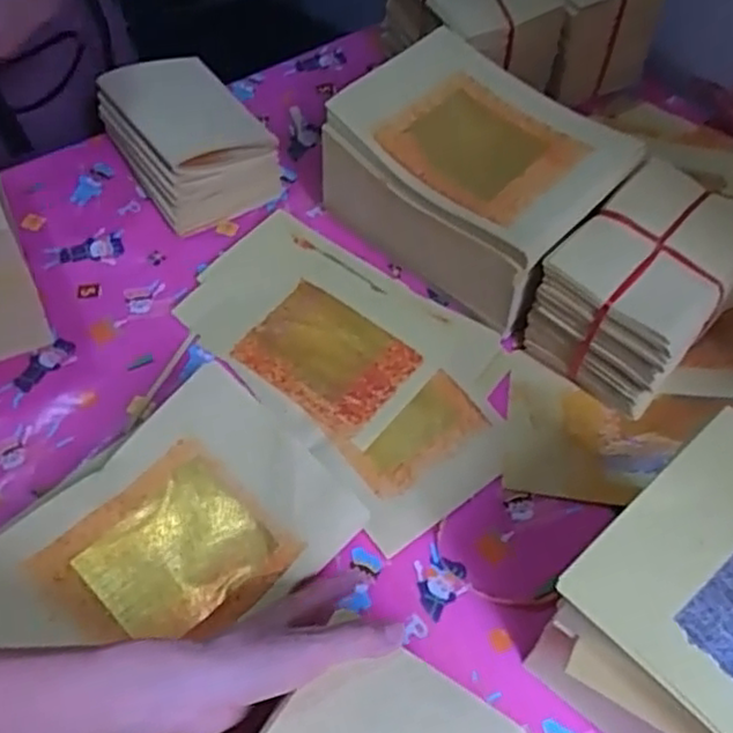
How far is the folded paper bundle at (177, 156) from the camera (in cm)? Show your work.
Endpoints: (144, 62), (243, 213)
Real size ≈ 18.3 cm
Size in pixels = sqrt((243 - 144)^2 + (213 - 62)^2) = 181 px
Focal length ≈ 780 px
Distance = focal length * real size / size in pixels = 780 * 18.3 / 181 = 78.9 cm
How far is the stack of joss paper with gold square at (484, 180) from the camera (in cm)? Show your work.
Endpoints: (347, 86), (566, 235)
Real size ≈ 24.9 cm
Size in pixels = sqrt((566 - 347)^2 + (235 - 86)^2) = 265 px
Distance = focal length * real size / size in pixels = 780 * 24.9 / 265 = 73.3 cm
